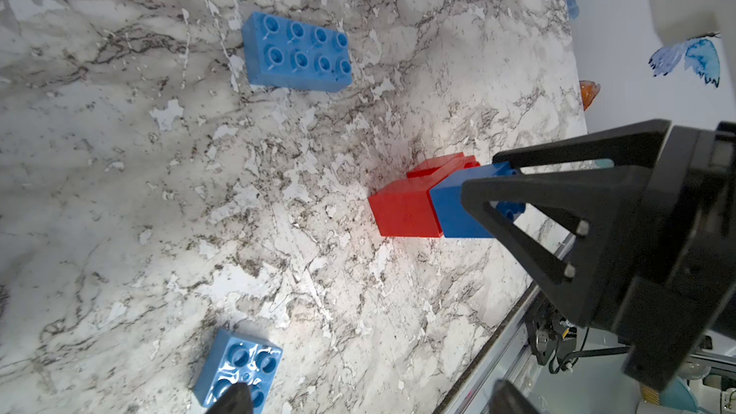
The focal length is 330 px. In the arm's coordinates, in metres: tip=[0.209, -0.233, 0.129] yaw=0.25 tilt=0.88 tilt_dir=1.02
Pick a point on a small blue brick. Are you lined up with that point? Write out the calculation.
Small blue brick: pixel (294, 54)
Going straight down, the gripper lands at: (228, 322)
Offset right in the picture ≈ 0.021 m
Offset up in the picture ≈ 0.141 m
Picture right, in the arm's axes = (cos(yaw), sin(yaw)) = (cos(0.25), sin(0.25)) = (0.969, 0.247)
Picture up, in the arm's axes = (-sin(yaw), cos(yaw)) = (-0.247, 0.969)
Move = offset right × picture right + offset up × picture up = 0.021 × (0.969, 0.247) + 0.141 × (-0.247, 0.969) = (-0.014, 0.142) m
New position = tip + move = (0.209, -0.233) + (-0.014, 0.142) = (0.195, -0.091) m
Distance to move = √((-0.014)² + 0.142²) = 0.143 m
Lined up (within 0.02 m)? 0.143 ≥ 0.02, so no
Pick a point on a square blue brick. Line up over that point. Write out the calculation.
Square blue brick: pixel (460, 227)
Going straight down, the gripper lands at: (228, 322)
Offset right in the picture ≈ 0.099 m
Offset up in the picture ≈ 0.049 m
Picture right, in the arm's axes = (cos(yaw), sin(yaw)) = (cos(0.25), sin(0.25)) = (0.969, 0.247)
Picture up, in the arm's axes = (-sin(yaw), cos(yaw)) = (-0.247, 0.969)
Move = offset right × picture right + offset up × picture up = 0.099 × (0.969, 0.247) + 0.049 × (-0.247, 0.969) = (0.084, 0.072) m
New position = tip + move = (0.209, -0.233) + (0.084, 0.072) = (0.293, -0.161) m
Distance to move = √(0.084² + 0.072²) = 0.111 m
Lined up already (within 0.02 m)? 0.111 ≥ 0.02, so no
